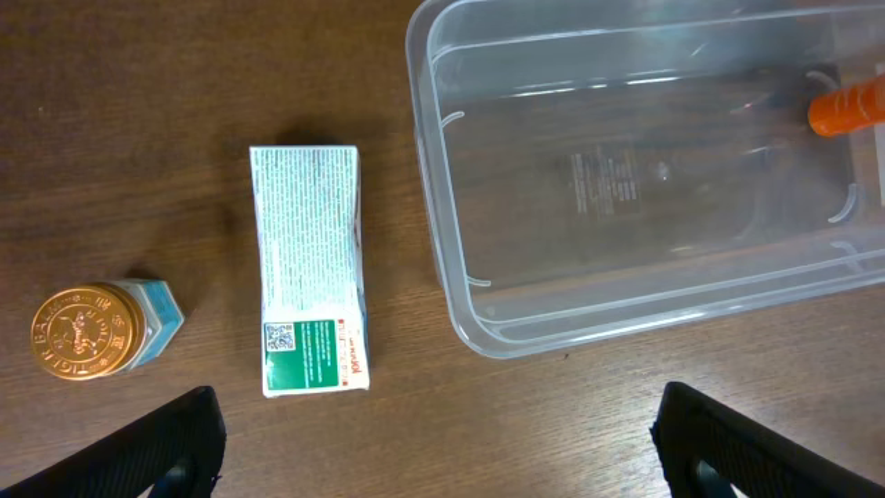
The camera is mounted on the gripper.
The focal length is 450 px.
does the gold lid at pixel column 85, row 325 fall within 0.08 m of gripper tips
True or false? false
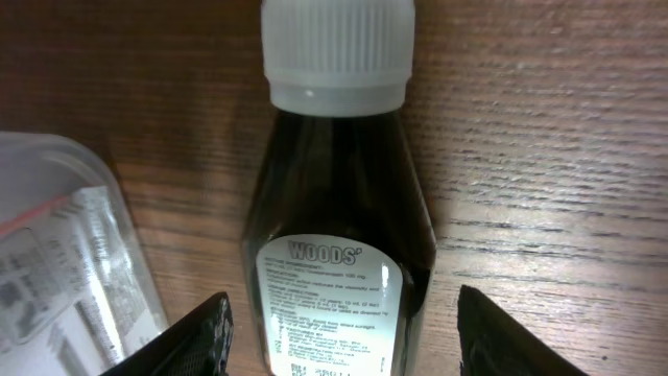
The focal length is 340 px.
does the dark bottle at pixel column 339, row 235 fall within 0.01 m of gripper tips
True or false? false
